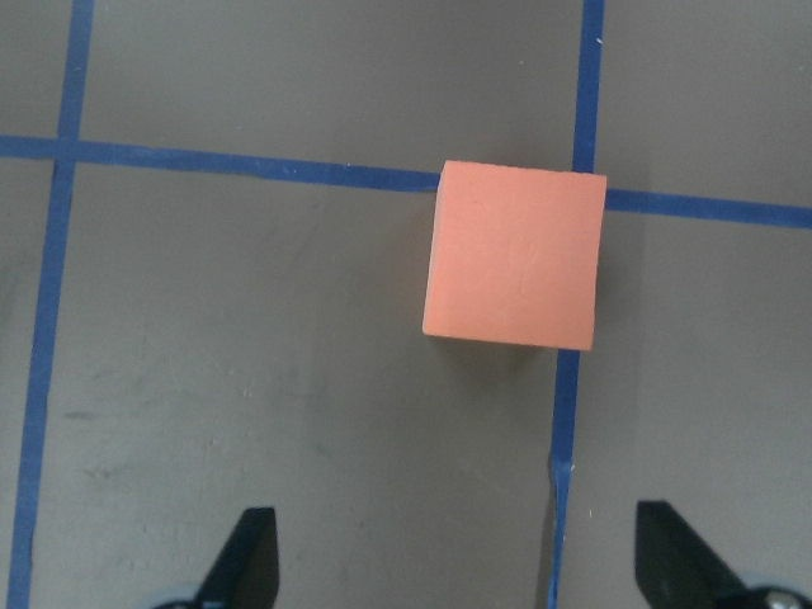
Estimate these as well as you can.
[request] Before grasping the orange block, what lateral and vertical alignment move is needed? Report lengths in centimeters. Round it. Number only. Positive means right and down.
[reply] (3, -8)
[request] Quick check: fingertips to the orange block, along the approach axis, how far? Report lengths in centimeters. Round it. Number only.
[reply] 6
